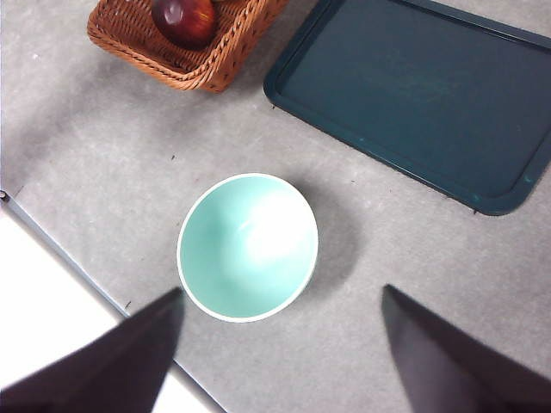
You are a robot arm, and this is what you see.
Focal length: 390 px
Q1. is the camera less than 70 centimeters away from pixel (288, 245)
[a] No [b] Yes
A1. [b]

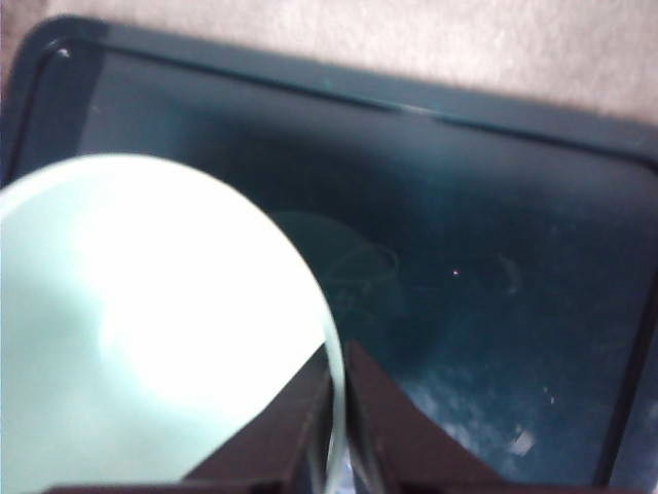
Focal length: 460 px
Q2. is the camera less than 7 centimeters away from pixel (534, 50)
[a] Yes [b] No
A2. [b]

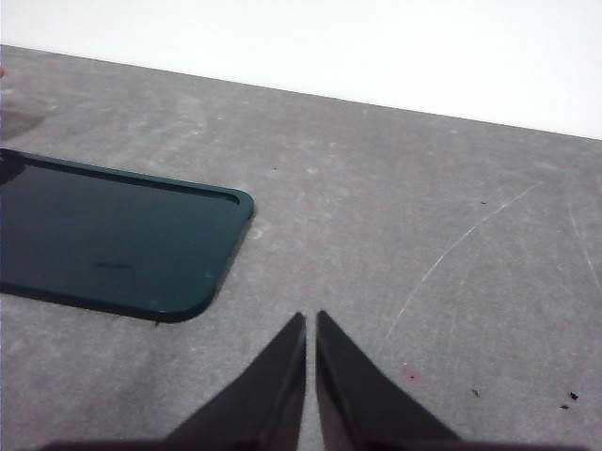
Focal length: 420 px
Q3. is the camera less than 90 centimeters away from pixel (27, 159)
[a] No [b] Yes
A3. [b]

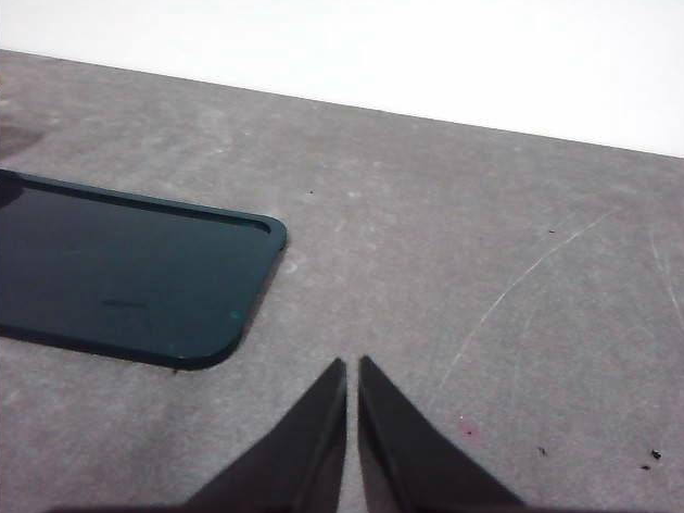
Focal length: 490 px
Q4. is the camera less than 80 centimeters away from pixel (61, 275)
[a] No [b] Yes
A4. [b]

